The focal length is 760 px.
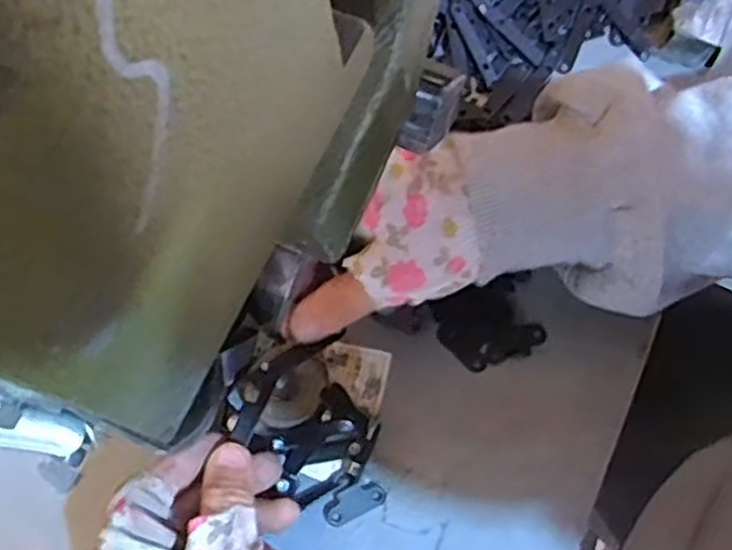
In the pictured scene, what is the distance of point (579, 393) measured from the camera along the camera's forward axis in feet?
1.198

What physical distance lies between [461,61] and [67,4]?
0.375 m

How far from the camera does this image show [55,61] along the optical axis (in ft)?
0.249

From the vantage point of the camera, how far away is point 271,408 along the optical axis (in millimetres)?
362

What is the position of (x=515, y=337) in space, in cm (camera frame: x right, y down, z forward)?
(7.5, 3.1, 37.8)

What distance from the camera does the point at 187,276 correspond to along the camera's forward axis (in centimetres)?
11.9

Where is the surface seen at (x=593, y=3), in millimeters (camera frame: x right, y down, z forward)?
(130, -154, 432)

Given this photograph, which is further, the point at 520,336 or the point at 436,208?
the point at 520,336

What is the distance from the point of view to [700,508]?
0.423 metres

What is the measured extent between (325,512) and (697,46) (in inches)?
12.21

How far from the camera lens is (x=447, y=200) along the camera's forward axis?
11.60 inches

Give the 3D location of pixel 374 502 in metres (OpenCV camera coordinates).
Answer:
(0.004, 0.107, 0.357)

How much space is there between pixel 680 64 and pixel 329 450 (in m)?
0.281

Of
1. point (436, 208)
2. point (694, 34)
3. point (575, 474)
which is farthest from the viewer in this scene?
point (694, 34)

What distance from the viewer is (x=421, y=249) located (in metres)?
0.298

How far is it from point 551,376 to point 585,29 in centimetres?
20.1

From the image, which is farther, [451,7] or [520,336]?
[451,7]

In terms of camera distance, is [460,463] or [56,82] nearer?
[56,82]

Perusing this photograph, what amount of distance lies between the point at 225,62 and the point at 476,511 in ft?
0.958

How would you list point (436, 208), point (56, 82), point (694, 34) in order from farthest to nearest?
point (694, 34), point (436, 208), point (56, 82)

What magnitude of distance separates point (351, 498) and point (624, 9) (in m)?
0.308

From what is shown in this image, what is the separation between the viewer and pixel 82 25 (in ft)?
0.253

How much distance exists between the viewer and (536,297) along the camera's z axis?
381 millimetres
